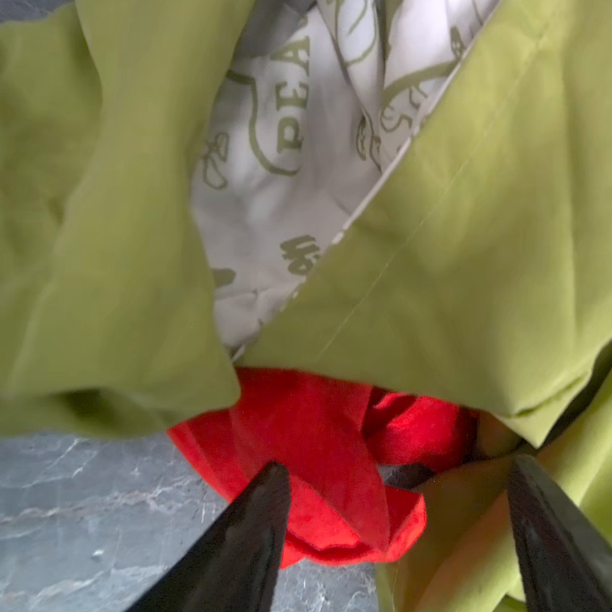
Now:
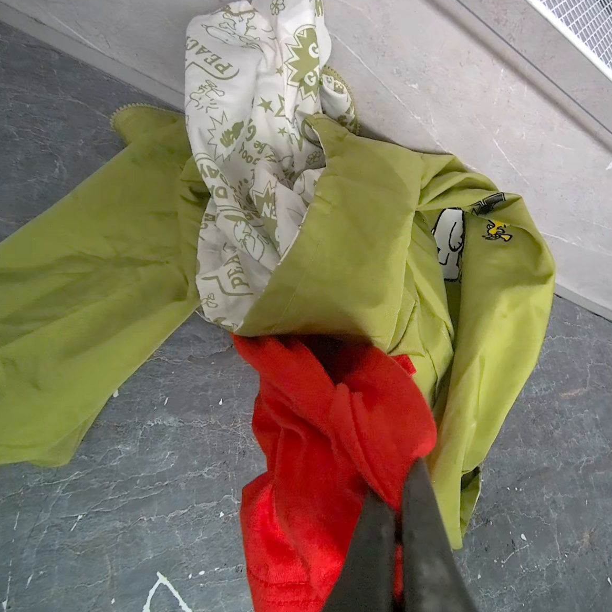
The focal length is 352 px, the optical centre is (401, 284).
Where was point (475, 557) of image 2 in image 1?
out of view
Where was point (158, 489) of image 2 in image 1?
[25, 527]
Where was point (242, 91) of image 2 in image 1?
out of view
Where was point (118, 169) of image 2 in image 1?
out of view
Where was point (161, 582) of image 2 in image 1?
out of view
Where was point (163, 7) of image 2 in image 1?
out of view
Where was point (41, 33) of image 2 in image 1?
out of view
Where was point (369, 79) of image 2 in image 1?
out of view
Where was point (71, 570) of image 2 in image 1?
out of view
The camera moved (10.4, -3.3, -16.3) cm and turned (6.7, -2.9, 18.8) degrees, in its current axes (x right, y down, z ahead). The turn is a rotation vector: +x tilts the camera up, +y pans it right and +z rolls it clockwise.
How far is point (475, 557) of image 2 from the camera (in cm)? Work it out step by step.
Match in image 1: out of view, so can't triangulate
Estimated depth: about 37.6 cm
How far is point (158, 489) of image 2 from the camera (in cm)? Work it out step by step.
Match in image 1: (25, 527)
Lens distortion: small, but non-square pixels can throw off triangulation
Estimated depth: about 26.1 cm
